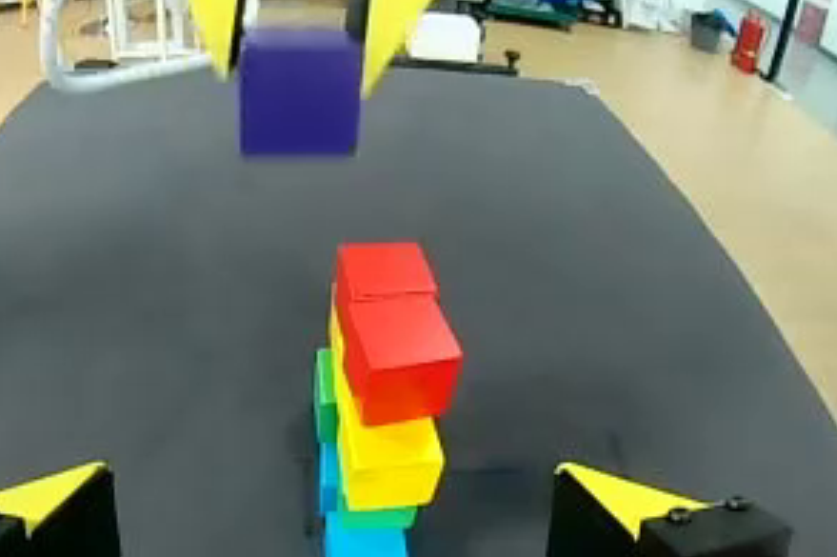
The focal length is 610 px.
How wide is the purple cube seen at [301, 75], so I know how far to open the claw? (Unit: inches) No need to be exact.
1
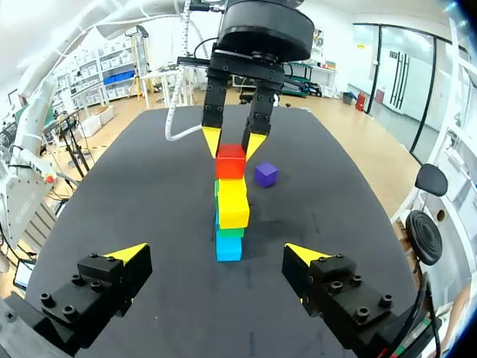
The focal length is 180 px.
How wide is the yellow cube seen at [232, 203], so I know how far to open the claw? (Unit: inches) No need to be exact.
1
